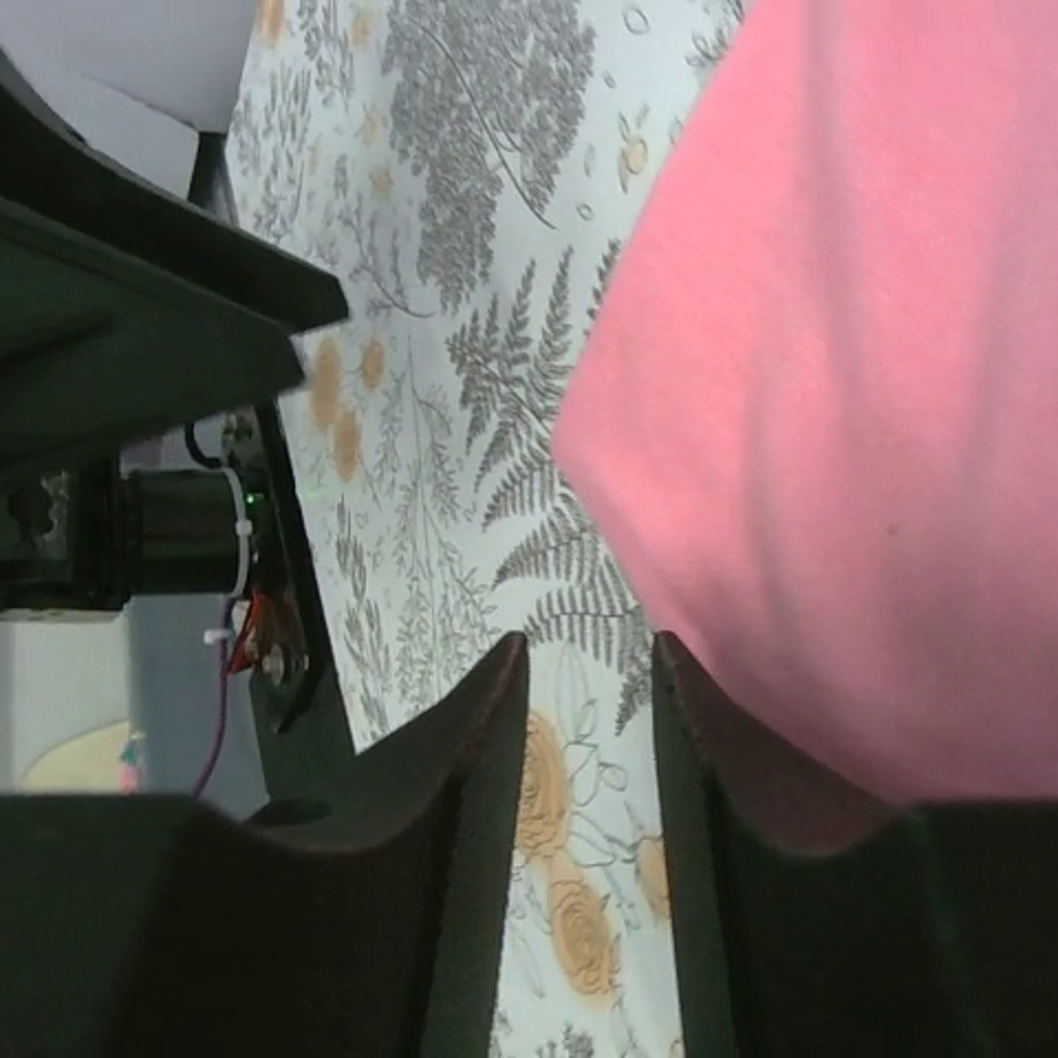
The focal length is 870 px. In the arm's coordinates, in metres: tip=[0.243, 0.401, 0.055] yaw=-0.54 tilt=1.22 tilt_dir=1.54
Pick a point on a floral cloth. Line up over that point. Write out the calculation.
Floral cloth: pixel (459, 155)
Where the gripper would land: (681, 647)
Error right in the image ≈ -0.111 m
Error up in the image ≈ 0.149 m
Image right, in the arm's axes = (cos(yaw), sin(yaw)) = (cos(-0.54), sin(-0.54)) = (0.858, -0.514)
Image up, in the arm's axes = (-sin(yaw), cos(yaw)) = (0.514, 0.858)
Move = error right * image right + error up * image up = -0.111 * (0.858, -0.514) + 0.149 * (0.514, 0.858) = (-0.019, 0.185) m
New position = tip + move = (0.243, 0.401) + (-0.019, 0.185) = (0.224, 0.586) m
Distance to move = sqrt((-0.019)^2 + 0.185^2) = 0.186 m
Lined up already (within 0.02 m)? 0.186 >= 0.02, so no
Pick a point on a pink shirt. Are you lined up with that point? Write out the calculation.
Pink shirt: pixel (931, 424)
Where the gripper would land: (681, 647)
Error right in the image ≈ 0.054 m
Error up in the image ≈ 0.032 m
Image right, in the arm's axes = (cos(yaw), sin(yaw)) = (cos(-0.54), sin(-0.54)) = (0.858, -0.514)
Image up, in the arm's axes = (-sin(yaw), cos(yaw)) = (0.514, 0.858)
Move = error right * image right + error up * image up = 0.054 * (0.858, -0.514) + 0.032 * (0.514, 0.858) = (0.063, 0.000) m
New position = tip + move = (0.243, 0.401) + (0.063, 0.000) = (0.306, 0.401) m
Distance to move = sqrt(0.063^2 + 0.000^2) = 0.063 m
Lined up (within 0.02 m)? 0.063 >= 0.02, so no
